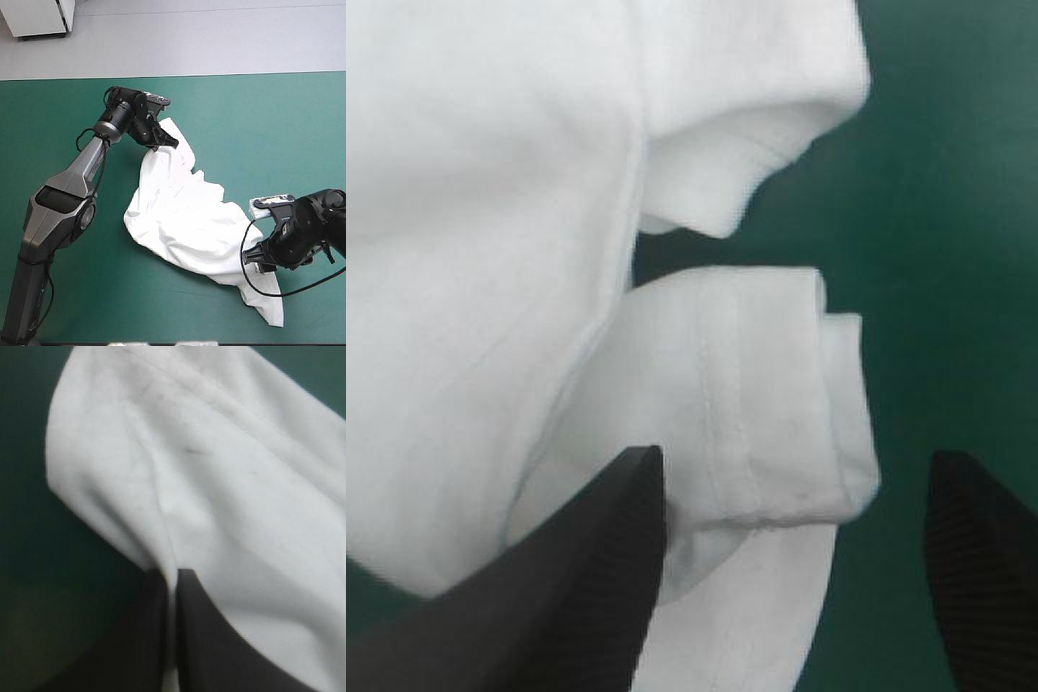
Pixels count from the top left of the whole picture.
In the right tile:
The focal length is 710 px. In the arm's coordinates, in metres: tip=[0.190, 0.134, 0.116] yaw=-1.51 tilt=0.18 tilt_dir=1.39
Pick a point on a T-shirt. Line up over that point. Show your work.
T-shirt: pixel (760, 418)
Spot straight below the gripper: (803, 467)
Offset right in the picture ≈ -0.008 m
Offset up in the picture ≈ 0.009 m
Picture right, in the arm's axes = (cos(yaw), sin(yaw)) = (cos(-1.51), sin(-1.51)) = (0.061, -0.998)
Picture up, in the arm's axes = (-sin(yaw), cos(yaw)) = (0.998, 0.061)
Move = offset right × picture right + offset up × picture up = -0.008 × (0.061, -0.998) + 0.009 × (0.998, 0.061) = (0.008, 0.009) m
Target = tip + move = (0.190, 0.134) + (0.008, 0.009) = (0.198, 0.143) m
Length of the move = √(0.008² + 0.009²) = 0.012 m
Lined up before the move (within 0.02 m)? 0.012 < 0.02, so yes
